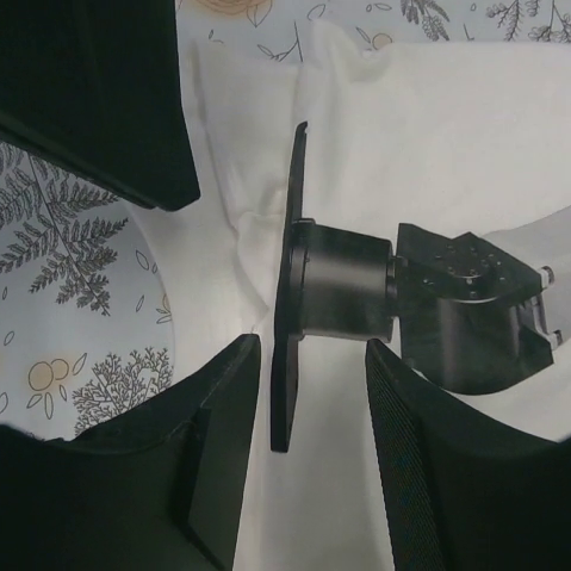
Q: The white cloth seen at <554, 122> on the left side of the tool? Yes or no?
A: No
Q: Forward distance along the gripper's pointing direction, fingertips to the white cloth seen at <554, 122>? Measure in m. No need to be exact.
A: 0.08 m
